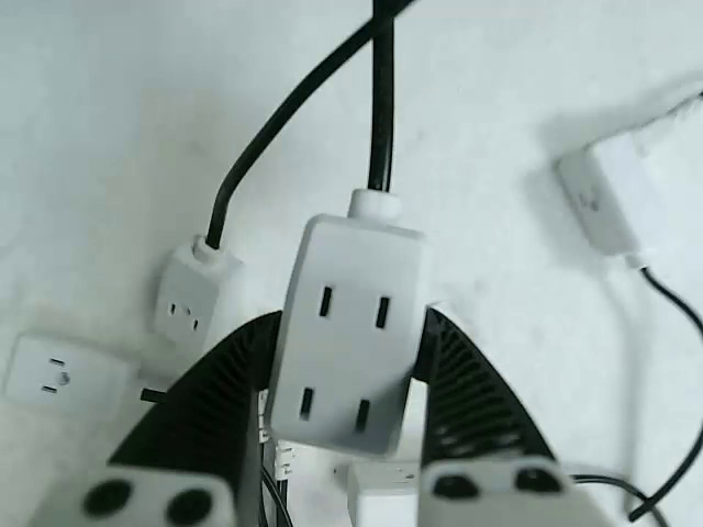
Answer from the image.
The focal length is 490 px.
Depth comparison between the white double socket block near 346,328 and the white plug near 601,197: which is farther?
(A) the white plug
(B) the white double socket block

(A) the white plug

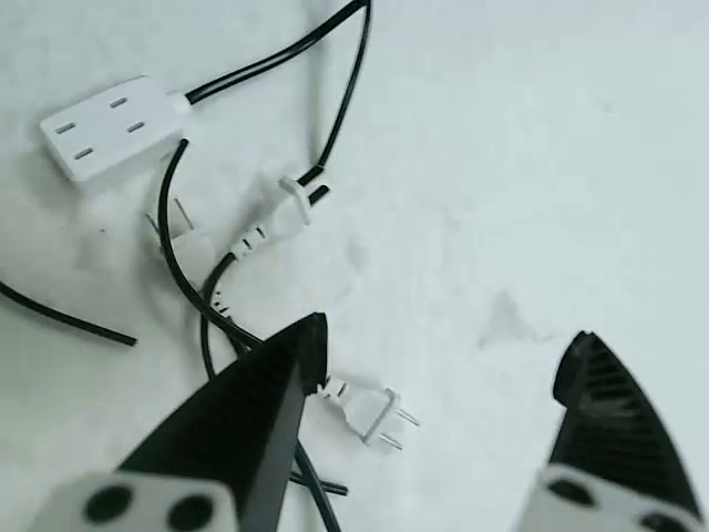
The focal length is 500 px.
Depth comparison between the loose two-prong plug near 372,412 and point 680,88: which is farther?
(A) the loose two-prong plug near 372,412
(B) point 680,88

(B) point 680,88

